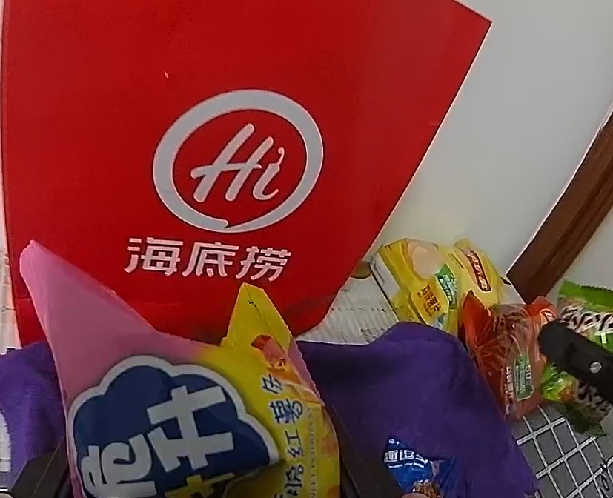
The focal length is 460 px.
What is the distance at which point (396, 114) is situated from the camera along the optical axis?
0.231m

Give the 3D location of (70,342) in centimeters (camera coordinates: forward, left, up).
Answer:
(7.5, 4.3, -1.7)

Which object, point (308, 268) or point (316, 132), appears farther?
point (308, 268)

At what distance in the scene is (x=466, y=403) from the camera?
0.341 meters

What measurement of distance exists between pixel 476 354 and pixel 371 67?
0.280 meters

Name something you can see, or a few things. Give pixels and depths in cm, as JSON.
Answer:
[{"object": "purple cloth", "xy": [421, 378], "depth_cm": 35.1}, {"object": "small blue packet", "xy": [417, 463], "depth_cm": 29.0}, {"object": "red paper bag", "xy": [213, 118], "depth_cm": 19.4}]

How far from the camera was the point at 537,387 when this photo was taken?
39.4cm

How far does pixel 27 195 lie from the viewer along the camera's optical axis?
0.183m

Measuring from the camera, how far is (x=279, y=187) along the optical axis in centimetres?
23.4

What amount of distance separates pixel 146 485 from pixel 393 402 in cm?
30.1

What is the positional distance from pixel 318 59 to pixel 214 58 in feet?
0.153

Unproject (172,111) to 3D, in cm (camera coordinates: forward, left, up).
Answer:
(18.4, 5.5, 6.0)

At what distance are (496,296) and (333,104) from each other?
34.8 cm

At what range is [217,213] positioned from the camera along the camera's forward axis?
233 mm

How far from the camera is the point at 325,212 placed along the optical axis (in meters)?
0.261

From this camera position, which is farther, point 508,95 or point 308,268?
point 508,95

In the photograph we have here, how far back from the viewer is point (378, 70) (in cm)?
20.8

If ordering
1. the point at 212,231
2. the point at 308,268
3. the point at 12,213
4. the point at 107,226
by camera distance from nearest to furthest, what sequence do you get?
the point at 12,213
the point at 107,226
the point at 212,231
the point at 308,268
